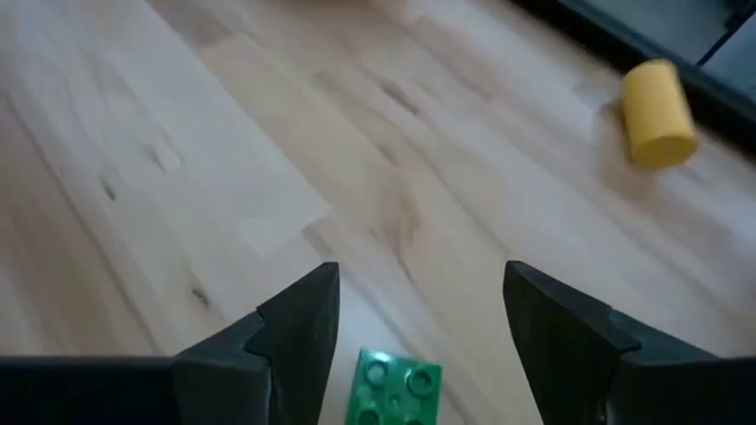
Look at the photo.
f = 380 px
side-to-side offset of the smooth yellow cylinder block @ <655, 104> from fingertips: Right by 14.7 cm.
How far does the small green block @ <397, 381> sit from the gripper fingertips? About 5.2 cm.
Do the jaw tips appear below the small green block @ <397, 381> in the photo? No.
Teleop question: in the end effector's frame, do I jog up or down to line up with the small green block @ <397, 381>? Down.
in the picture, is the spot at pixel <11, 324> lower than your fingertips Yes.
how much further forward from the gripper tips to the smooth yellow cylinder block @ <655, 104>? About 13.5 cm.
